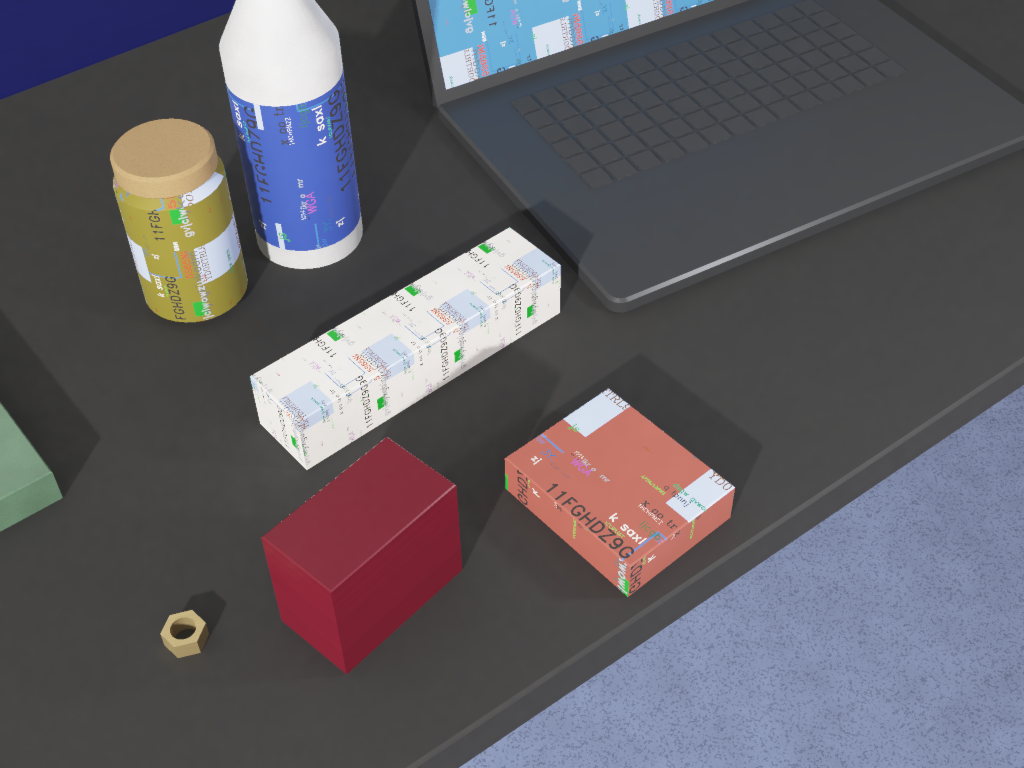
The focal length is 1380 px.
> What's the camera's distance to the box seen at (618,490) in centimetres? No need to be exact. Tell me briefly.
Maybe 71 cm.
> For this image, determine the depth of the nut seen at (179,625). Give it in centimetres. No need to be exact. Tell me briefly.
Close to 69 cm.
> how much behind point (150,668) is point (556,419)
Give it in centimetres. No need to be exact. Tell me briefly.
Close to 11 cm.
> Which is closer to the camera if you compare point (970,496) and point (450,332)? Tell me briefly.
Point (450,332), I think.
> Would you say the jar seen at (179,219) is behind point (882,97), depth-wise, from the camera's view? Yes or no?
No
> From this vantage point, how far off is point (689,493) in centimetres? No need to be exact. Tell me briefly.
Looks like 71 cm.
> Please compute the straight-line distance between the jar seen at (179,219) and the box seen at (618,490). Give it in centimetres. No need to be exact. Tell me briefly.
Approximately 29 cm.
